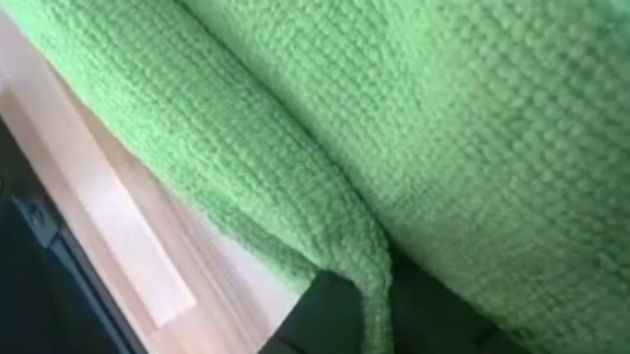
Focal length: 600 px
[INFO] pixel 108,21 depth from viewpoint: 4.1 inches
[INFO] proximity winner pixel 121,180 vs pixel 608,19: pixel 608,19
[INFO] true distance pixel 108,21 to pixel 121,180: 2.8 inches
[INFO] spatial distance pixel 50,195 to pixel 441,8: 6.7 inches
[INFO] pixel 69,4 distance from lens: 4.1 inches
